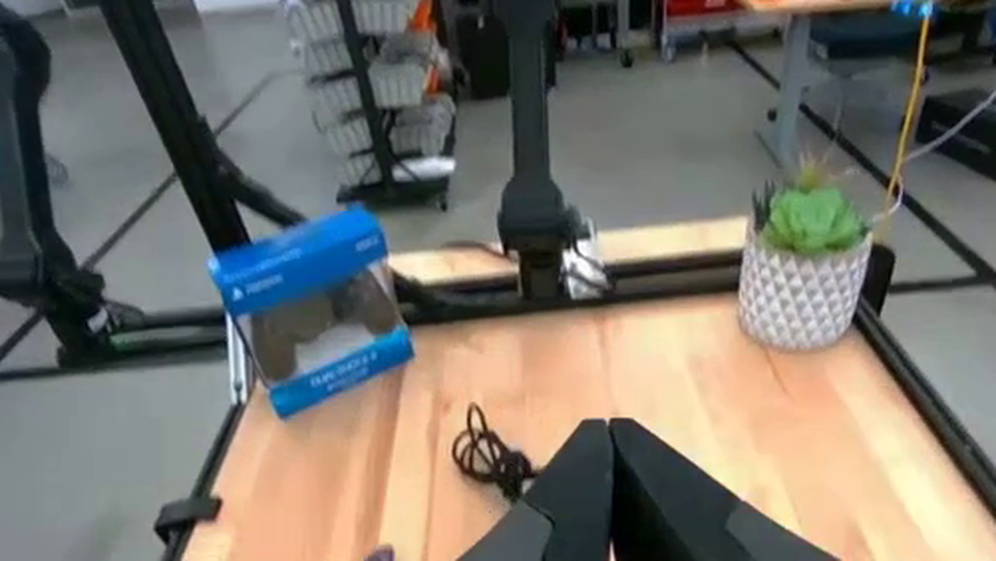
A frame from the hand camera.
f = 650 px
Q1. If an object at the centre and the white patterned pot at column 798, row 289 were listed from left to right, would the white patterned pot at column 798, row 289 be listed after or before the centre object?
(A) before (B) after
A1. B

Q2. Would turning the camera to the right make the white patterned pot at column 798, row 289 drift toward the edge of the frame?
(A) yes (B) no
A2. B

